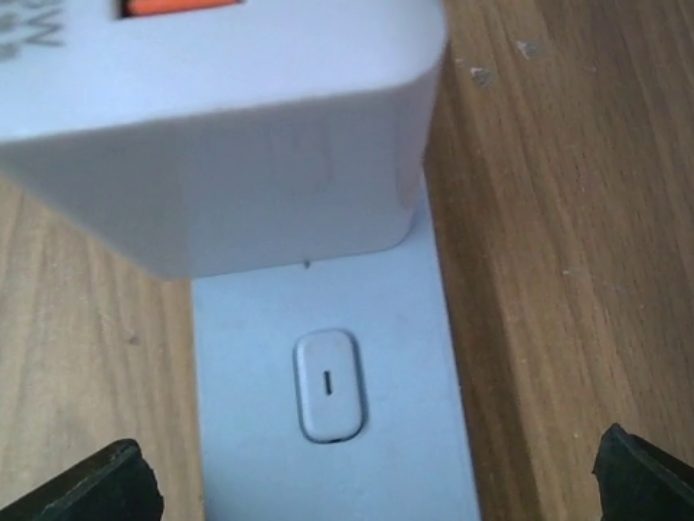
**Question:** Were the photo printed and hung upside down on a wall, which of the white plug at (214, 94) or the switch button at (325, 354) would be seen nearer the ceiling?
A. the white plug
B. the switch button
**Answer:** B

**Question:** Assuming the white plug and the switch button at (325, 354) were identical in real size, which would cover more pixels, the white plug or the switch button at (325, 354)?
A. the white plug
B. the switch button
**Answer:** A

